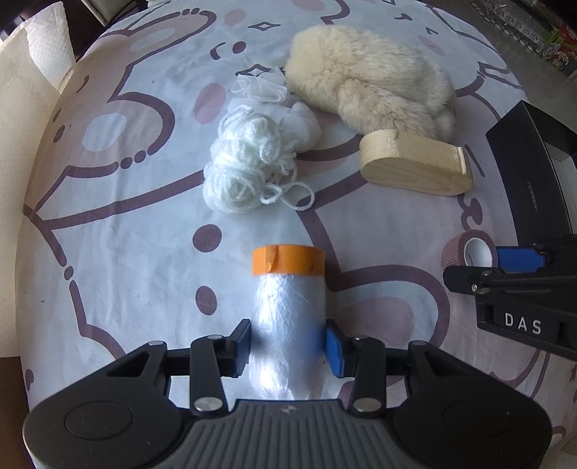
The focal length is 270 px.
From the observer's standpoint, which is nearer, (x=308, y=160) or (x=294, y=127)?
(x=294, y=127)

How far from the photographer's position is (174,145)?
0.20 metres

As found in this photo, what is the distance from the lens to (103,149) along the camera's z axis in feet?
0.66

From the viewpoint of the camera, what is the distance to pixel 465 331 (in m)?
0.18

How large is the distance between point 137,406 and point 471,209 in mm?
257

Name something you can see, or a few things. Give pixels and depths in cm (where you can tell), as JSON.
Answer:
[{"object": "paper towel roll", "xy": [49, 43]}, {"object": "white bedsheet", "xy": [152, 231], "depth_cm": 18.7}]

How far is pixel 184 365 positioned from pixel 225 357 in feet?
0.06

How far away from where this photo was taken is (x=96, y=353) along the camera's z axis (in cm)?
17.3

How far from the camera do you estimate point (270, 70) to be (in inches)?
8.29

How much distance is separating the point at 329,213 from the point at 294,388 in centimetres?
12.0

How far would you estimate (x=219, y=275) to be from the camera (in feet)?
0.60

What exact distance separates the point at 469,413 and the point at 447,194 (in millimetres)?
190

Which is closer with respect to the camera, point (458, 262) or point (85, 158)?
point (458, 262)

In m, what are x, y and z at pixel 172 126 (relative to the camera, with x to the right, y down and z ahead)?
(-0.102, -0.122, 0.201)

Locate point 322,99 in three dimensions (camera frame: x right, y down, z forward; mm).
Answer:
(26, -122, 171)

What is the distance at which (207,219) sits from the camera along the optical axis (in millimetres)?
187

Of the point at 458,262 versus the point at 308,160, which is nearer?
the point at 458,262

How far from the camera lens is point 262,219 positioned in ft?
0.61
